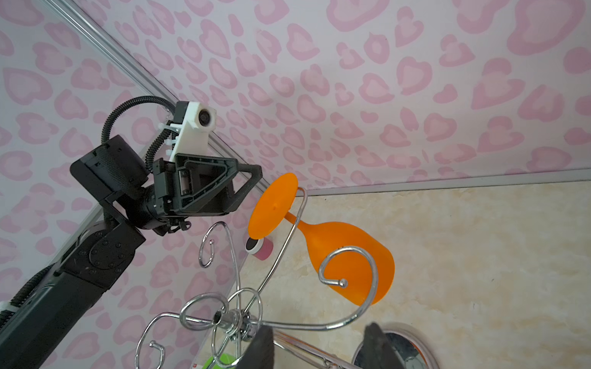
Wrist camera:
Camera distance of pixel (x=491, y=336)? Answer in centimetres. 34 cm.
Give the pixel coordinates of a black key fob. Not in frame.
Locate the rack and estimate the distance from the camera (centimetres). (x=236, y=315), 21 cm
